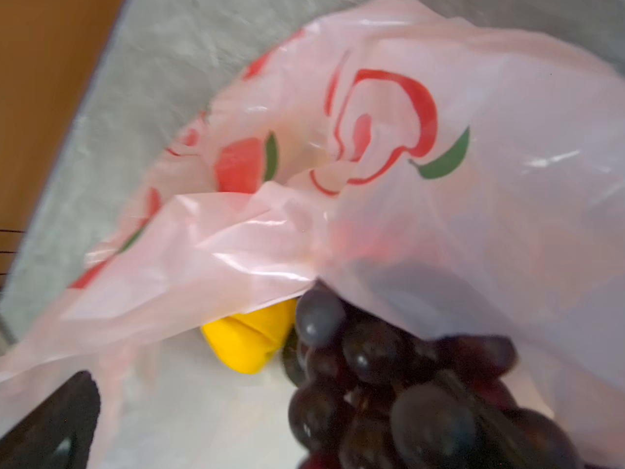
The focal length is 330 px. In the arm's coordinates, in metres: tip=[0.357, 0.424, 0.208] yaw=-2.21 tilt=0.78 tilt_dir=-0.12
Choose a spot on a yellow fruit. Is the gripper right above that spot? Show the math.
Yellow fruit: pixel (248, 338)
Where the gripper would land: (369, 312)
Error right in the image ≈ -0.073 m
Error up in the image ≈ -0.013 m
Image right, in the arm's axes = (cos(yaw), sin(yaw)) = (cos(-2.21), sin(-2.21)) = (-0.597, -0.803)
Image up, in the arm's axes = (-sin(yaw), cos(yaw)) = (0.803, -0.597)
Move = error right * image right + error up * image up = -0.073 * (-0.597, -0.803) + (-0.013) * (0.803, -0.597) = (0.033, 0.066) m
Goal = tip + move = (0.357, 0.424) + (0.033, 0.066) = (0.390, 0.490) m
Length of the move = sqrt(0.033^2 + 0.066^2) = 0.074 m
Lined up (within 0.02 m)? 0.074 >= 0.02, so no
